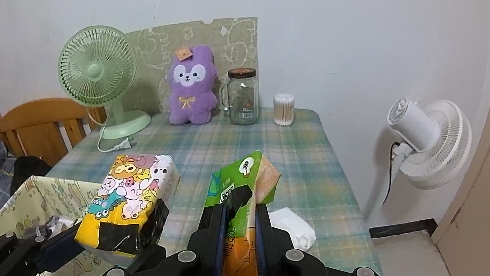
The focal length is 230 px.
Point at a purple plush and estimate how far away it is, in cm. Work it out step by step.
Location: (191, 86)
Endpoints: (169, 85), (215, 84)
Size in pixels = √((215 - 169)² + (85 - 84)²) = 46 px
Actual size ≈ 12.8 cm
Distance = focal length × actual size / size in pixels = 230 × 12.8 / 46 = 64.0 cm
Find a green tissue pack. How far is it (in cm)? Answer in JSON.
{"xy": [242, 195], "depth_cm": 11.6}
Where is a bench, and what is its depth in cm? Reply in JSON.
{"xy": [297, 150], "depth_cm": 48.5}
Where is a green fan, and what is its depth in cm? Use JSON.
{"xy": [97, 72], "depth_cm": 45.4}
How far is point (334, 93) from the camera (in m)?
0.654
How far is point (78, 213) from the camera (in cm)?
28.9
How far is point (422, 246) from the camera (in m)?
0.906
